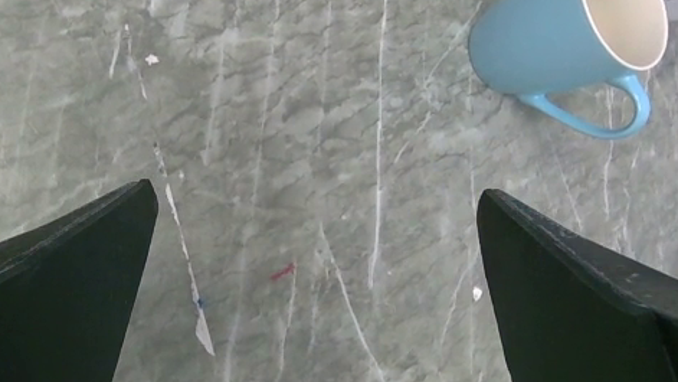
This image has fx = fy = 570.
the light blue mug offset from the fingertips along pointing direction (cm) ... 16
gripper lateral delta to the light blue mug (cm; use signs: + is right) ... +14
